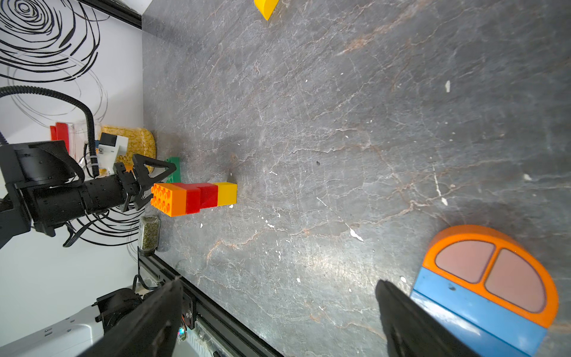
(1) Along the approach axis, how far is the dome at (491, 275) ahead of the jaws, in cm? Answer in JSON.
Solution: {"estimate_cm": 2.9}
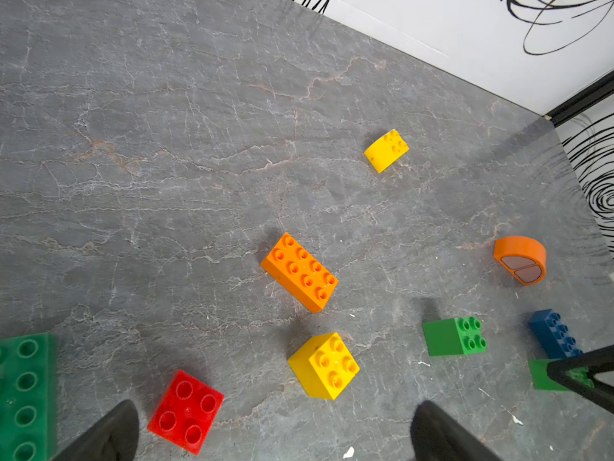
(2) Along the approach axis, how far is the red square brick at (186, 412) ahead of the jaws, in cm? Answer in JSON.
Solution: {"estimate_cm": 4.2}
